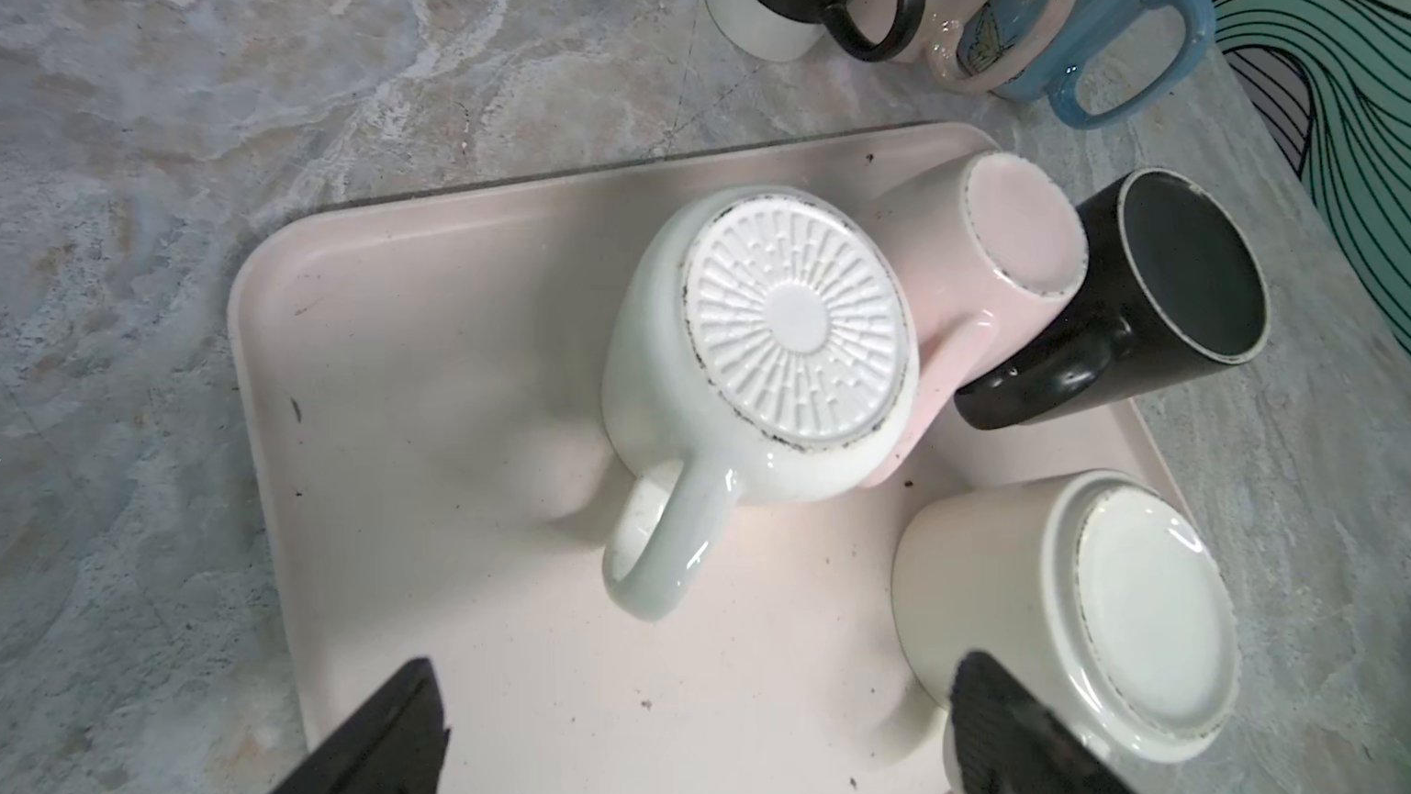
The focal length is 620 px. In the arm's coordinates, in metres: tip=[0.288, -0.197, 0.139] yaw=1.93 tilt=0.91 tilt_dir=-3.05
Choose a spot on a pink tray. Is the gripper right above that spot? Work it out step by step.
Pink tray: at (397, 336)
Where the gripper would land: (567, 647)
Gap right in the picture: about -0.068 m
Gap up in the picture: about 0.096 m
Picture right, in the arm's axes = (cos(yaw), sin(yaw)) = (cos(1.93), sin(1.93)) = (-0.352, 0.936)
Picture up, in the arm's axes = (-sin(yaw), cos(yaw)) = (-0.936, -0.352)
Move = gap right * picture right + gap up * picture up = -0.068 * (-0.352, 0.936) + 0.096 * (-0.936, -0.352) = (-0.066, -0.097) m
Target = tip + move = (0.288, -0.197) + (-0.066, -0.097) = (0.222, -0.294) m
Distance to move = sqrt((-0.066)^2 + (-0.097)^2) = 0.117 m
Lined up (within 0.02 m)? 0.117 >= 0.02, so no
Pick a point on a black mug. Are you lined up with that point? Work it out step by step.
Black mug: at (1189, 279)
Where the gripper would land: (567, 647)
Gap right in the picture: about 0.213 m
Gap up in the picture: about 0.115 m
Picture right, in the arm's axes = (cos(yaw), sin(yaw)) = (cos(1.93), sin(1.93)) = (-0.352, 0.936)
Picture up, in the arm's axes = (-sin(yaw), cos(yaw)) = (-0.936, -0.352)
Move = gap right * picture right + gap up * picture up = 0.213 * (-0.352, 0.936) + 0.115 * (-0.936, -0.352) = (-0.183, 0.159) m
Target = tip + move = (0.288, -0.197) + (-0.183, 0.159) = (0.105, -0.038) m
Distance to move = sqrt((-0.183)^2 + 0.159^2) = 0.242 m
Lined up (within 0.02 m)? 0.242 >= 0.02, so no
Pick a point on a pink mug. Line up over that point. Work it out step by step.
Pink mug: at (1024, 229)
Where the gripper would land: (567, 647)
Gap right in the picture: about 0.126 m
Gap up in the picture: about 0.116 m
Picture right, in the arm's axes = (cos(yaw), sin(yaw)) = (cos(1.93), sin(1.93)) = (-0.352, 0.936)
Picture up, in the arm's axes = (-sin(yaw), cos(yaw)) = (-0.936, -0.352)
Move = gap right * picture right + gap up * picture up = 0.126 * (-0.352, 0.936) + 0.116 * (-0.936, -0.352) = (-0.153, 0.077) m
Target = tip + move = (0.288, -0.197) + (-0.153, 0.077) = (0.135, -0.120) m
Distance to move = sqrt((-0.153)^2 + 0.077^2) = 0.171 m
Lined up before moving (within 0.02 m)? 0.171 >= 0.02, so no
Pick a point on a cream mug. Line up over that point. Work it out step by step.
Cream mug: at (1152, 619)
Where the gripper would land: (567, 647)
Gap right in the picture: about 0.173 m
Gap up in the picture: about 0.006 m
Picture right, in the arm's axes = (cos(yaw), sin(yaw)) = (cos(1.93), sin(1.93)) = (-0.352, 0.936)
Picture up, in the arm's axes = (-sin(yaw), cos(yaw)) = (-0.936, -0.352)
Move = gap right * picture right + gap up * picture up = 0.173 * (-0.352, 0.936) + 0.006 * (-0.936, -0.352) = (-0.067, 0.160) m
Target = tip + move = (0.288, -0.197) + (-0.067, 0.160) = (0.221, -0.037) m
Distance to move = sqrt((-0.067)^2 + 0.160^2) = 0.173 m
Lined up before moving (within 0.02 m)? 0.173 >= 0.02, so no
